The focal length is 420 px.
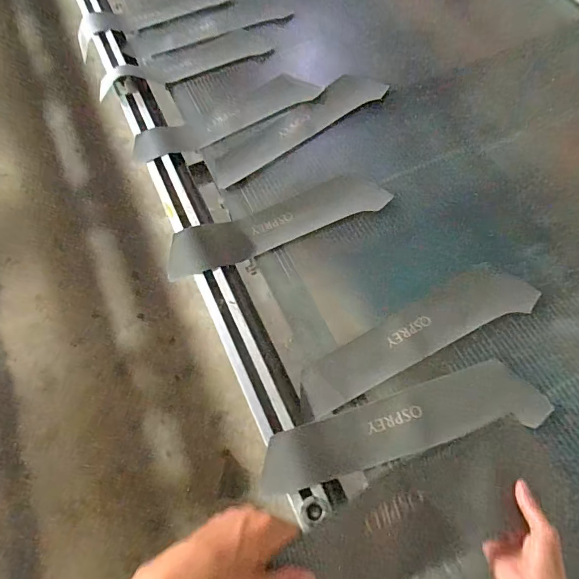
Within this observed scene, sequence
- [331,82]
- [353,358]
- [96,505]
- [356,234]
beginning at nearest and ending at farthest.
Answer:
[353,358]
[356,234]
[331,82]
[96,505]

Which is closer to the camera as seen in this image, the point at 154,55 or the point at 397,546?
the point at 397,546

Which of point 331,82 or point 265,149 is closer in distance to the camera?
point 265,149

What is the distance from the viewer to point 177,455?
1297 mm

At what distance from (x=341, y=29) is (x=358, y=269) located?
73.4 cm

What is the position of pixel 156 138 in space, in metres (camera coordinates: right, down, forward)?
(-0.297, -0.338, 0.943)

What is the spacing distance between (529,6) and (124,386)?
1.673m

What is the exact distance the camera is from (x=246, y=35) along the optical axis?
113.8cm

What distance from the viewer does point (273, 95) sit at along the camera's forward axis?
3.413ft

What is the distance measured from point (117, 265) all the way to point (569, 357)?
1.514 metres

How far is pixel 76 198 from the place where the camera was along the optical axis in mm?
2054

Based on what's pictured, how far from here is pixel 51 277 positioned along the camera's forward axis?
1663mm

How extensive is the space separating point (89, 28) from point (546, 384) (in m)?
1.383

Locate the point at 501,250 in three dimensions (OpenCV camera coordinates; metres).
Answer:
(0.381, -0.070, 0.759)

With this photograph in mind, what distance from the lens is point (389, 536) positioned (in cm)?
46.2

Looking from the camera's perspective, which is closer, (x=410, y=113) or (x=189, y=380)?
(x=410, y=113)

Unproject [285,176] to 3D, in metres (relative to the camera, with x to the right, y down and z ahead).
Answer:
(-0.009, -0.244, 0.911)

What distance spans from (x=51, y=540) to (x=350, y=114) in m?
1.427

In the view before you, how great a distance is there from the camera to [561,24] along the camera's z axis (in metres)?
1.082

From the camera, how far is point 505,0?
1.124 m

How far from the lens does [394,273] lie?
0.771 meters

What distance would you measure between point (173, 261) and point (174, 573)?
54.8cm

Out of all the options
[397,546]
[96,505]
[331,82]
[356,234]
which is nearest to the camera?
[397,546]
